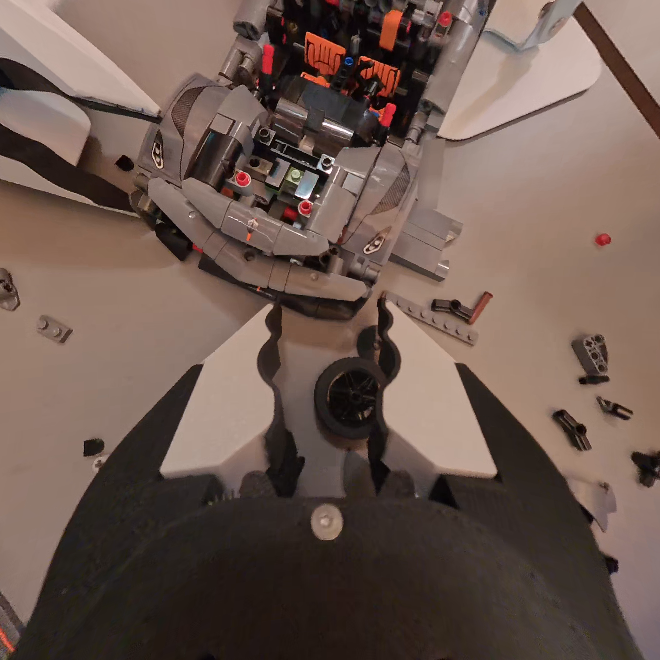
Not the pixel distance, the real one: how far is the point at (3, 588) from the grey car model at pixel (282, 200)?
8.8 inches

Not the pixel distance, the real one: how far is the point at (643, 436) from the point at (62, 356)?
13.5 inches

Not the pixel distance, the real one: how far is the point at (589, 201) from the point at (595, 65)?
4.6 inches

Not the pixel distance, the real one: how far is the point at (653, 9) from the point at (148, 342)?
18.9 inches

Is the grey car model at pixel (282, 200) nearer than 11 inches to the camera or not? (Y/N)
Y

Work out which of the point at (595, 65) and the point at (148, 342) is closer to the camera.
the point at (148, 342)

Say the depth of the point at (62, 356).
5.8 inches

